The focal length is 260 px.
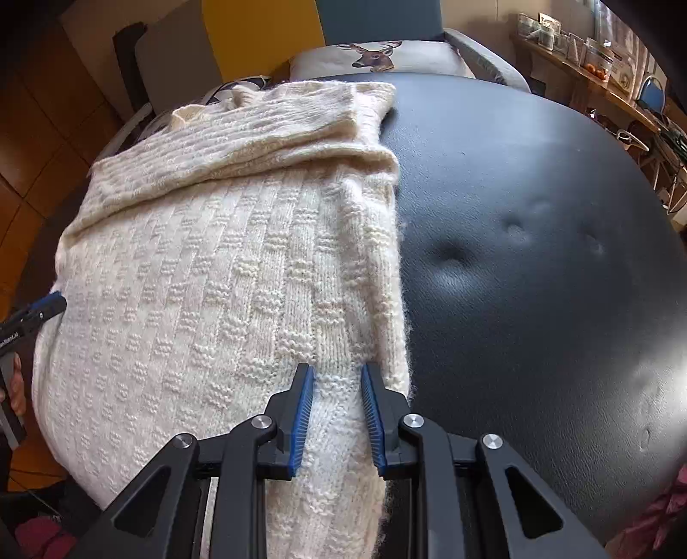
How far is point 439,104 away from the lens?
22.0 cm

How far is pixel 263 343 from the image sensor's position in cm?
13.8

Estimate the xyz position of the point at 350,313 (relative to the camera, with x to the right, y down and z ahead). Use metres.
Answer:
(0.006, 0.007, 0.135)

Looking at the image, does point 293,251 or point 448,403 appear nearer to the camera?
point 448,403

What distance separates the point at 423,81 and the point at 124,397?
46.2 cm

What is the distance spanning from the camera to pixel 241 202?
18.5cm

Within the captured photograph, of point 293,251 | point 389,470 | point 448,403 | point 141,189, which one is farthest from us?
point 141,189

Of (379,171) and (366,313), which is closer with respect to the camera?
(366,313)

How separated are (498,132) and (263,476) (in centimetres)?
31.5

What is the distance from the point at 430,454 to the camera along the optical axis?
6.3 centimetres

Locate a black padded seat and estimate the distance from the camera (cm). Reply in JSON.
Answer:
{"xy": [536, 257], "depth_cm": 13.8}

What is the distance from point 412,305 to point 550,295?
94 millimetres

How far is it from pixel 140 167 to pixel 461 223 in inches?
13.31

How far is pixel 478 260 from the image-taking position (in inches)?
5.75

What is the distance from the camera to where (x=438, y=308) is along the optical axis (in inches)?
5.50

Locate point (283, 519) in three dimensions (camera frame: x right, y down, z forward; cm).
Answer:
(-2.7, 10.8, 9.5)

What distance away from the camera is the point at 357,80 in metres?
0.269

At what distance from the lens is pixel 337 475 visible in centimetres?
10.3
